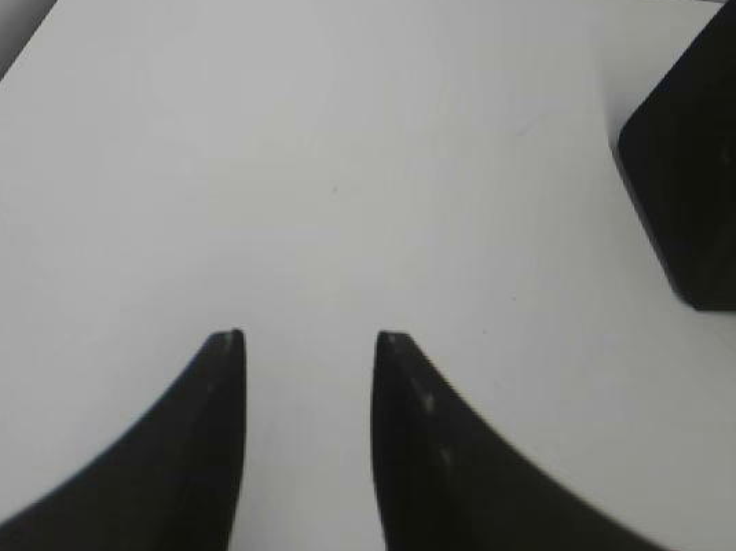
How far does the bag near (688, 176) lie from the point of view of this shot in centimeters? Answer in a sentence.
The bag near (688, 176) lies at roughly 40.8 centimetres from the camera.
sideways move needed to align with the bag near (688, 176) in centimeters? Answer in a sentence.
Measured left/right from the fingertips, the bag near (688, 176) sits 23.0 centimetres to the right.
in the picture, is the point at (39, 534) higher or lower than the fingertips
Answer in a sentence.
In the picture, the point at (39, 534) appears lower than the fingertips.
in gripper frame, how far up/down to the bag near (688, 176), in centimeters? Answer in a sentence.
For the arm to point straight at the bag near (688, 176), its up/down shift in the end effector's frame is 6.0 centimetres down.
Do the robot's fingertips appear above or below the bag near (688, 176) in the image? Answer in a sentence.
In the image, the robot's fingertips are below the bag near (688, 176).
